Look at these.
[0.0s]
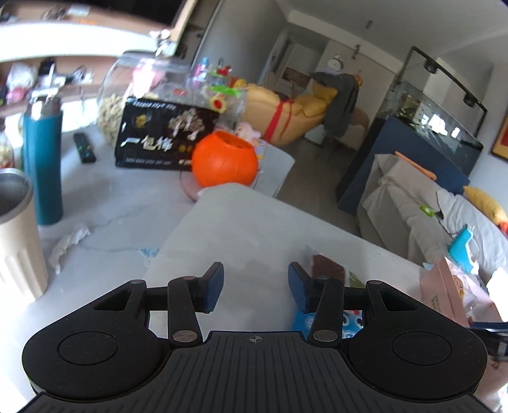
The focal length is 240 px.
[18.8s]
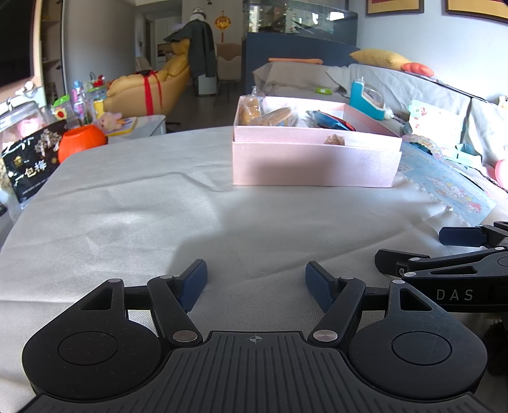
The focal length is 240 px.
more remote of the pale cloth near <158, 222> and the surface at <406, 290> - The pale cloth near <158, 222>
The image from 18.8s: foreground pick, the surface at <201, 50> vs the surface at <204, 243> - The surface at <204, 243>
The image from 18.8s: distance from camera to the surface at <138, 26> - 358.2 cm
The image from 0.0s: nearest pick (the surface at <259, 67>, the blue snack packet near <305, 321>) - The blue snack packet near <305, 321>
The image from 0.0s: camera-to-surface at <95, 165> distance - 43.9 cm
